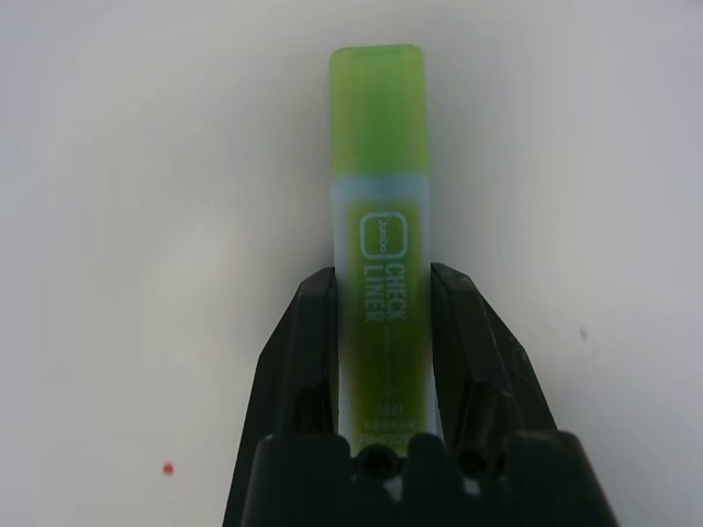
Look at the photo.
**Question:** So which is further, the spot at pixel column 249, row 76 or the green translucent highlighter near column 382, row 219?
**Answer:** the spot at pixel column 249, row 76

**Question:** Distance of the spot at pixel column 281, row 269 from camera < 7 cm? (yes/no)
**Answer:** no

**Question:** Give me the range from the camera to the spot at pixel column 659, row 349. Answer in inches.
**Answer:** approx. 5.0 in

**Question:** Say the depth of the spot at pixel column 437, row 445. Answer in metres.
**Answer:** approx. 0.062 m

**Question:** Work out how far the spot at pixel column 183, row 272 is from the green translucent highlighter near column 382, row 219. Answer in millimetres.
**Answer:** approx. 86 mm

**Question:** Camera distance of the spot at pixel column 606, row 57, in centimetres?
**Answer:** approx. 12.8 cm

